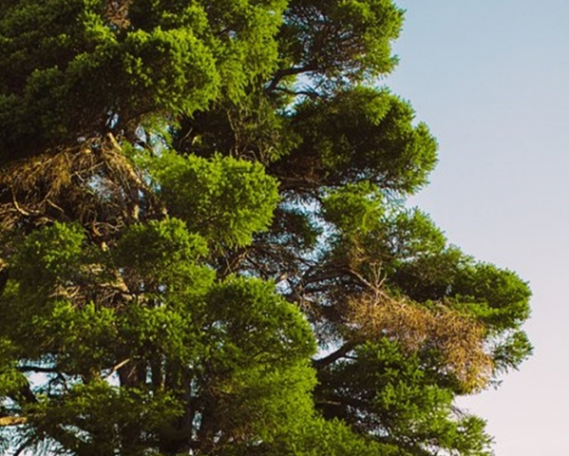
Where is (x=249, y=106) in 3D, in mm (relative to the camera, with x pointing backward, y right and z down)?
(-23902, -770, -2622)

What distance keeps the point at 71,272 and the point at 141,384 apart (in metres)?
3.28

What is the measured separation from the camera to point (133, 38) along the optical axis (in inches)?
797

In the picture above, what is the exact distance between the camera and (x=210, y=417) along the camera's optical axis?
20699 mm

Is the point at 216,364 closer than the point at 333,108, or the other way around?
the point at 216,364

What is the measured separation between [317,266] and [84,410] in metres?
7.09

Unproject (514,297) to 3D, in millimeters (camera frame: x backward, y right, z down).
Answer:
(-23930, 5038, 1537)

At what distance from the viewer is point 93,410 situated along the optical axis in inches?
759

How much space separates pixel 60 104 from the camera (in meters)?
20.7

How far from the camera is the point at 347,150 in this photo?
2530 centimetres

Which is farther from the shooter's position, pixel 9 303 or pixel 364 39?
pixel 364 39

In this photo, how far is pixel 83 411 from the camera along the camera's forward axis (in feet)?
63.2

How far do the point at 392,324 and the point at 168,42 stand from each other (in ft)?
23.8

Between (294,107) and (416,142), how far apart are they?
2.92 metres

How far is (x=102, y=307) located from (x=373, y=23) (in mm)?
9382

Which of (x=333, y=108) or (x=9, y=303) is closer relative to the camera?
(x=9, y=303)

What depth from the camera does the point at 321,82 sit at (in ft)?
84.6

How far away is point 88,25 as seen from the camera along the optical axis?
69.8 feet

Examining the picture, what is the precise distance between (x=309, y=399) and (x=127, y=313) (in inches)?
145

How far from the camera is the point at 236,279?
1980 centimetres

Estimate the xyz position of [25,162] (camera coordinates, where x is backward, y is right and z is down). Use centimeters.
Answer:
(-2162, -515, -129)
